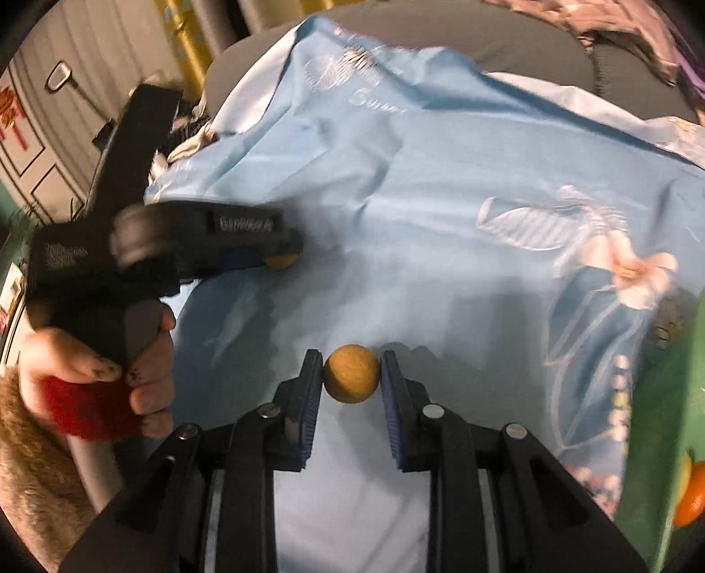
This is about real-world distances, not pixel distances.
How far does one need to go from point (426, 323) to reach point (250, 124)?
1.663 feet

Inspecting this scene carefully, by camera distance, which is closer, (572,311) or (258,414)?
(258,414)

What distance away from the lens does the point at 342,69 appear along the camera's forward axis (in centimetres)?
34.2

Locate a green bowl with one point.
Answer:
[663, 399]

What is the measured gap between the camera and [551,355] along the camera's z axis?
0.133 m

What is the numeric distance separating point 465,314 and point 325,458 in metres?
0.122

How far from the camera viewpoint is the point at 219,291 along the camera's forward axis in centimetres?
20.1

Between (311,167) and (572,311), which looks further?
(311,167)

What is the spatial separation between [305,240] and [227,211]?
0.378 ft

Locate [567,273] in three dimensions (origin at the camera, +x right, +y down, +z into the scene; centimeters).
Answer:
(14.4, -0.9, 14.4)

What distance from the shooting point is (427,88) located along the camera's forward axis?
0.312 metres

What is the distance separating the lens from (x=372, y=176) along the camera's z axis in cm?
22.0

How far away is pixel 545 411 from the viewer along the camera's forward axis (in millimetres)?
117

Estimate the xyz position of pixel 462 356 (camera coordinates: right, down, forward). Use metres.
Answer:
(0.065, 0.041, 0.151)

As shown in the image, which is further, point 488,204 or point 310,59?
point 310,59

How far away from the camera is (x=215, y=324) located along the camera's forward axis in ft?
0.638

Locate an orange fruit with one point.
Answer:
(692, 495)

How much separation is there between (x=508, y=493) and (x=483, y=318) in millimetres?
124

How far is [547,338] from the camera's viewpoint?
0.139 meters
